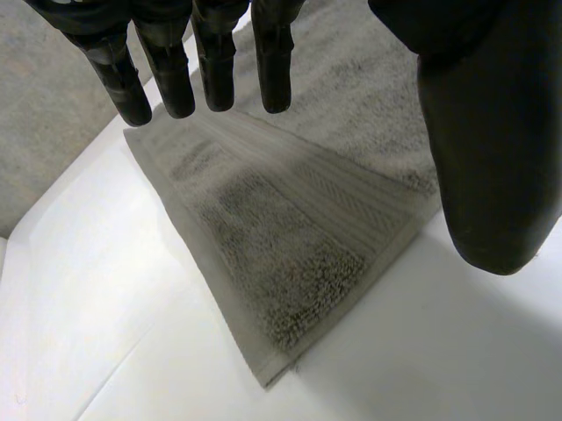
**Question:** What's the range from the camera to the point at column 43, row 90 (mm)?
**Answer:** approximately 570 millimetres

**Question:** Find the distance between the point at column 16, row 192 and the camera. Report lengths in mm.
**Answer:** approximately 600 millimetres

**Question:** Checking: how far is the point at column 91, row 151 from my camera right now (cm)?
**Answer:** approximately 59.1 centimetres

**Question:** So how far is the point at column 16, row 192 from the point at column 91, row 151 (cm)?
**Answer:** approximately 15.6 centimetres

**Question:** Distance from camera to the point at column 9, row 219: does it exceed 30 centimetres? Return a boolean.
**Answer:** true

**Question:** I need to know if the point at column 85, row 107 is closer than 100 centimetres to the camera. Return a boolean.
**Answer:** true

